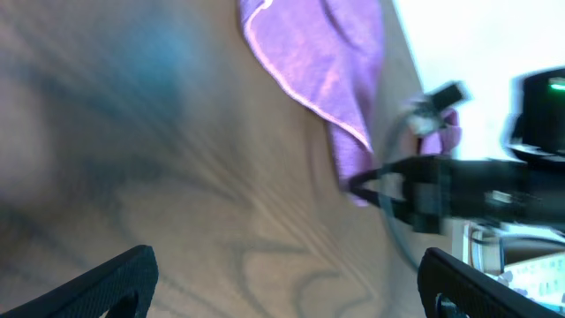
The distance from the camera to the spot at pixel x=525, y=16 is 22.1 inches.
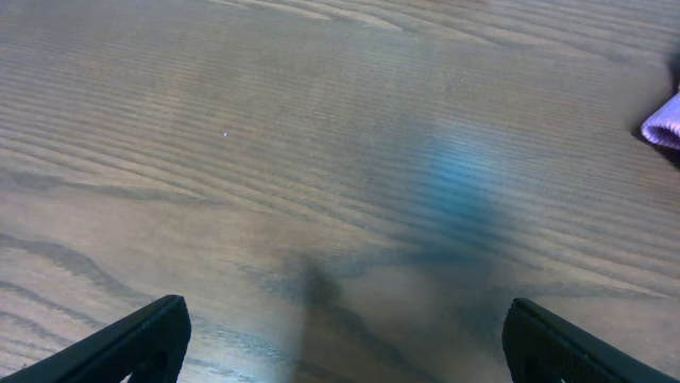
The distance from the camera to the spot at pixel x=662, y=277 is 7.5 inches.
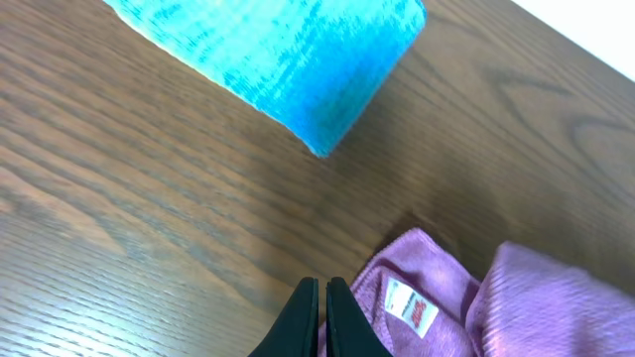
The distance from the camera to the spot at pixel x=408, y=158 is 9.7 inches.
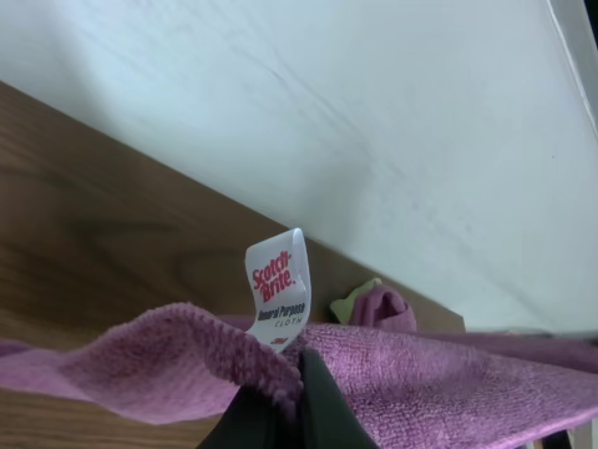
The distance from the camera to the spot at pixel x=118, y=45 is 13.4 inches.
